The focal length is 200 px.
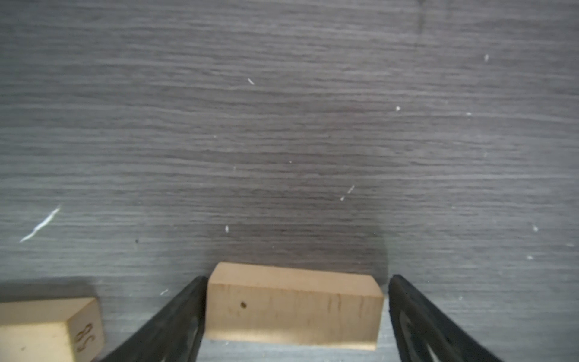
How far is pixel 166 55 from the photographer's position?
0.085 meters

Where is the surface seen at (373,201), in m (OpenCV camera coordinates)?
(0.037, 0.012, 0.097)

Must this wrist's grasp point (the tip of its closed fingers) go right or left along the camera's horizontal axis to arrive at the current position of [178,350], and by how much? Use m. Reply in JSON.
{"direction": "left", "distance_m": 0.045}

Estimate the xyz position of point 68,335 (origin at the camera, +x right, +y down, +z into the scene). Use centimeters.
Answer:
(-9.5, 6.4, 8.5)

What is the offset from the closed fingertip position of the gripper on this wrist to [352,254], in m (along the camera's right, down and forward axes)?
(0.029, -0.014, 0.005)

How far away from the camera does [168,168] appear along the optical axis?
91 mm

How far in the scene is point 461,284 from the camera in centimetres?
10.4

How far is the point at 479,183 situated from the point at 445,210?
0.020m

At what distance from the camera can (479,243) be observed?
102 mm

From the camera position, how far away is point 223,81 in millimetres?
87

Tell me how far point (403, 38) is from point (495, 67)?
0.045 meters

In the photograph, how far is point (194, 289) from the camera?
3.30 inches

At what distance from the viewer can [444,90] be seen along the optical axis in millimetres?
92

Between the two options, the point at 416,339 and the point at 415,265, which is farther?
the point at 415,265

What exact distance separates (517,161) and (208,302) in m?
0.154

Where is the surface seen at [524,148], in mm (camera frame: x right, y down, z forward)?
(110, -11, 97)

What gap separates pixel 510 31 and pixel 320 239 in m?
0.123

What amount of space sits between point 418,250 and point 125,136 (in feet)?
0.478

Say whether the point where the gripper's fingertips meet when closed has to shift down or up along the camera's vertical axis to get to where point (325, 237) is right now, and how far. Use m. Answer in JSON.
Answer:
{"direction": "up", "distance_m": 0.022}

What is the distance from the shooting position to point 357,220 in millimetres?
98

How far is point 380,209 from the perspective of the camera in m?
0.098

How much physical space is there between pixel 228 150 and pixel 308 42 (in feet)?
0.184

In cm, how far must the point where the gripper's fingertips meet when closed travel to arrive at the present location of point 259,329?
2.0
